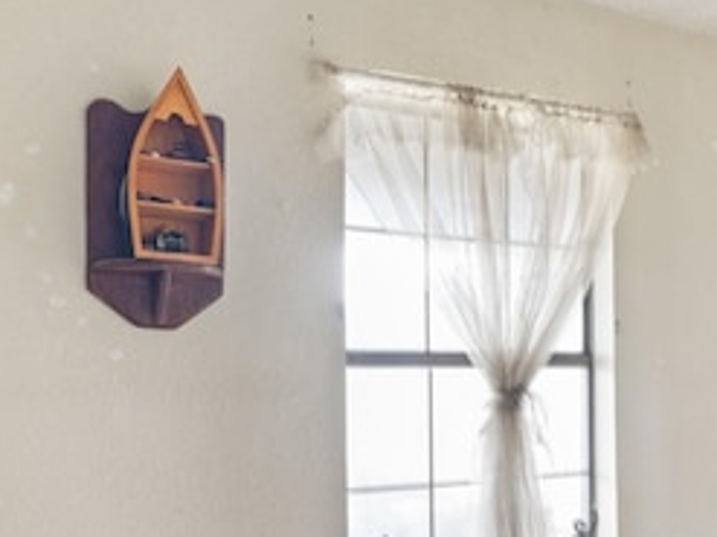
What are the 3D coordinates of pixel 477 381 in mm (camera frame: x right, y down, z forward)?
(369, 349, 2480)

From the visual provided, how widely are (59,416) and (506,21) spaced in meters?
1.67

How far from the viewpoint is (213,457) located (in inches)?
84.2

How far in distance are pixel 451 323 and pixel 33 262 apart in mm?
1051

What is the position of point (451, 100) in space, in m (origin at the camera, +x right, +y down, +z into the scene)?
(0.28, -0.48, 2.46)

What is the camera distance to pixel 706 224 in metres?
2.78

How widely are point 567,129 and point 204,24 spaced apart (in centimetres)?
107

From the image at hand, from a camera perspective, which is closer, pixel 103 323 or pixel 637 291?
pixel 103 323

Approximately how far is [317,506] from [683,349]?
4.46 ft

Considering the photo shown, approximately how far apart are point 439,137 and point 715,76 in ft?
3.81

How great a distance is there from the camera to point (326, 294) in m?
2.29

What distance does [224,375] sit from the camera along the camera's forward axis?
2.17 m

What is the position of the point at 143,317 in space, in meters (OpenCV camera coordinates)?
(-0.50, 0.13, 2.11)

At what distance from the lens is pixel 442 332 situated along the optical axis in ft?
8.16

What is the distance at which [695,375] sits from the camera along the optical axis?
8.82ft

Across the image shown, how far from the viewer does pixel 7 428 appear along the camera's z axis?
79.1 inches

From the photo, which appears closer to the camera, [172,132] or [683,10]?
[172,132]

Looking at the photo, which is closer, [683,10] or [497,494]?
[497,494]

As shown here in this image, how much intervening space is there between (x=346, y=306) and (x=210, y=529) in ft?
2.30

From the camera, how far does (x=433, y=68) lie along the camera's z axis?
2483 mm

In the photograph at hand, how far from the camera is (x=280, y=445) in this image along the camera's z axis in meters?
2.20
